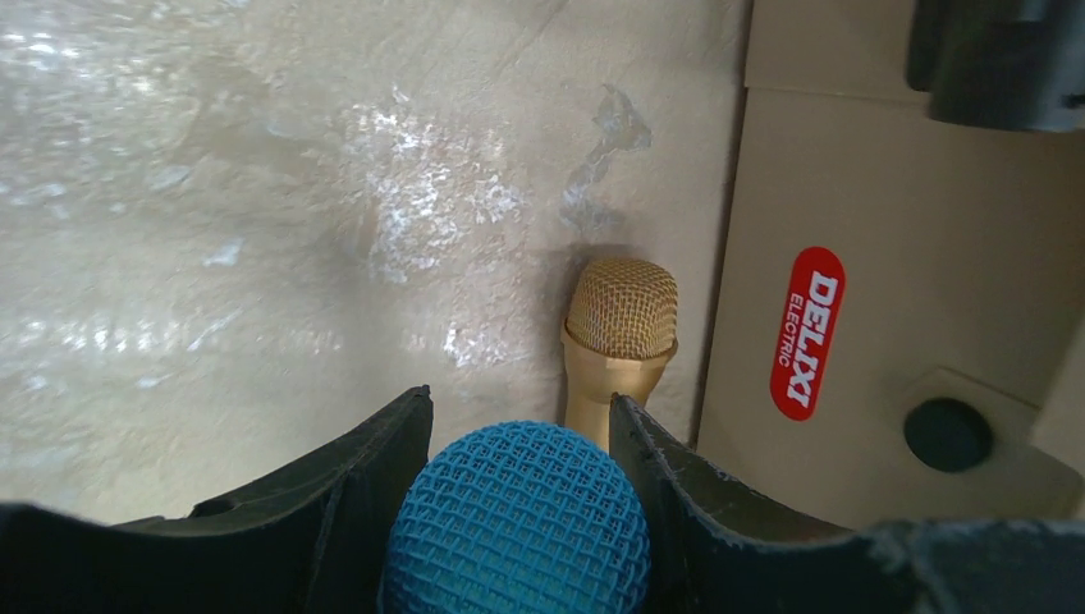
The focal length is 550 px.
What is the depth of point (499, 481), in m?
0.10
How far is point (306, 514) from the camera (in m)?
0.07
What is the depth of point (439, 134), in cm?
19.3
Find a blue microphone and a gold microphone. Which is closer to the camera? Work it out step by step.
Blue microphone: pixel (517, 537), depth ≈ 9.0 cm
Gold microphone: pixel (619, 326), depth ≈ 21.1 cm
Depths: 9.0 < 21.1
Answer: blue microphone
